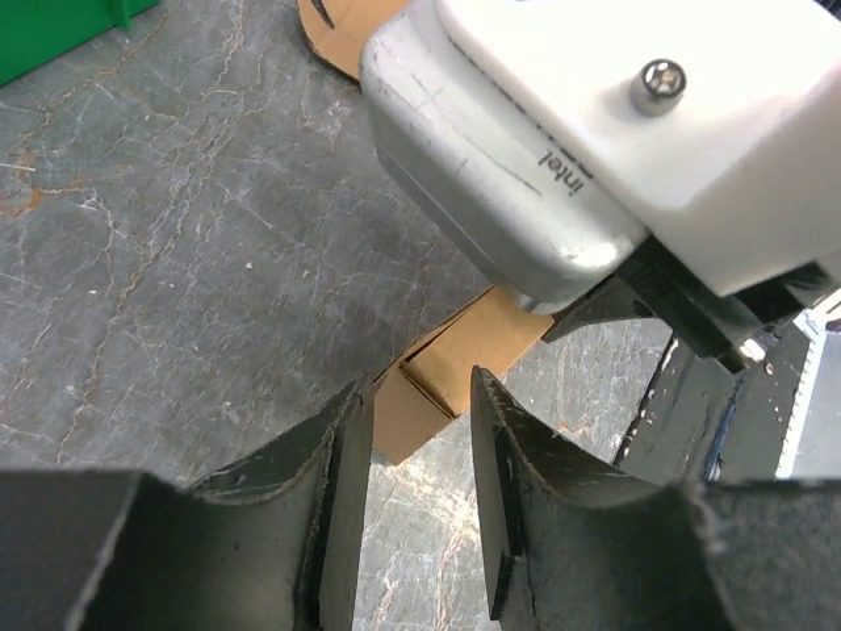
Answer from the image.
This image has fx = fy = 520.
The green crate at pixel 40,29 sits, compared with the cardboard box at pixel 425,388, to the left in the photo.
The way the cardboard box at pixel 425,388 must go, vertically in the frame, to land at the green crate at pixel 40,29 is up.
